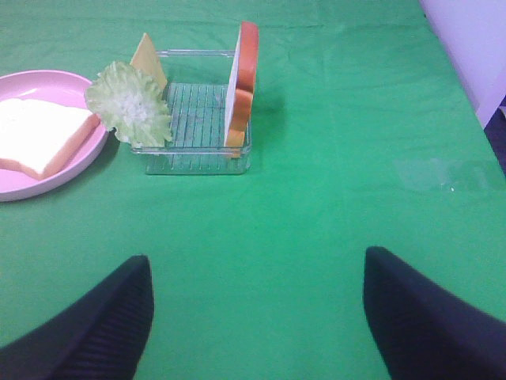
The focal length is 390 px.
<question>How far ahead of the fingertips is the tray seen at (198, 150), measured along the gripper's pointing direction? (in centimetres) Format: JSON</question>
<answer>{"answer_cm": 31.8}</answer>
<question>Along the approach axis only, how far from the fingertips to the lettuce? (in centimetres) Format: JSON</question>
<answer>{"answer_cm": 35.1}</answer>
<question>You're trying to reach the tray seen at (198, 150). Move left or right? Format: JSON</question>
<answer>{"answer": "left"}</answer>
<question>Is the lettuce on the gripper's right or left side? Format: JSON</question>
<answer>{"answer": "left"}</answer>
